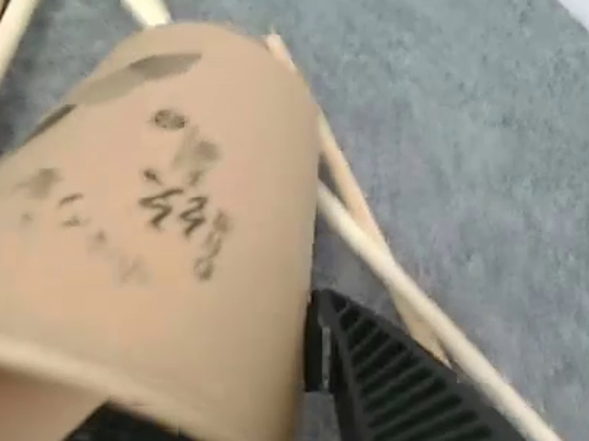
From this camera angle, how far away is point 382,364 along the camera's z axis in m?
0.106

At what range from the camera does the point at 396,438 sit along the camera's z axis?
0.298 ft

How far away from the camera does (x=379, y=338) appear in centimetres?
11.2

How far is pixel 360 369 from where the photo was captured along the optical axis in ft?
0.345

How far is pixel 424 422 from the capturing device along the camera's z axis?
93 millimetres
